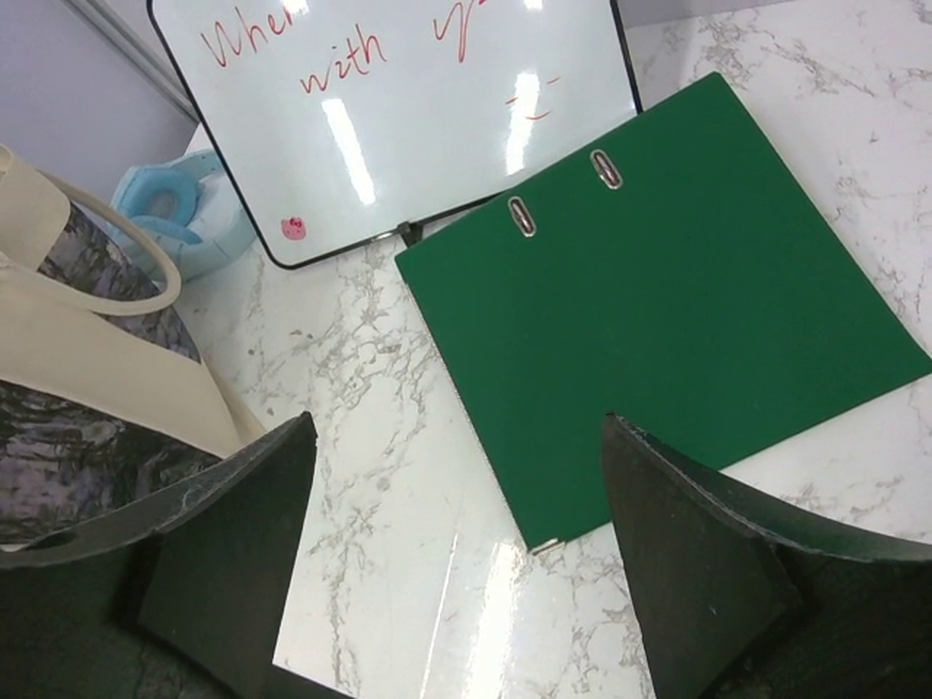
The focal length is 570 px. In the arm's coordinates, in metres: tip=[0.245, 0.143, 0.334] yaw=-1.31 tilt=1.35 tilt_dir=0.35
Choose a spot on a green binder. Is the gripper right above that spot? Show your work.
Green binder: at (656, 321)
Where the gripper would land: (631, 562)
Offset right in the image ≈ 0.048 m
Offset up in the image ≈ 0.170 m
Image right, in the arm's axes = (cos(yaw), sin(yaw)) = (cos(-1.31), sin(-1.31)) = (0.258, -0.966)
Image up, in the arm's axes = (-sin(yaw), cos(yaw)) = (0.966, 0.258)
Move = offset right × image right + offset up × image up = 0.048 × (0.258, -0.966) + 0.170 × (0.966, 0.258) = (0.177, -0.003) m
Target = tip + move = (0.245, 0.143) + (0.177, -0.003) = (0.422, 0.140) m
Length of the move = √(0.177² + (-0.003)²) = 0.177 m
Lined up (within 0.02 m)? 0.177 ≥ 0.02, so no
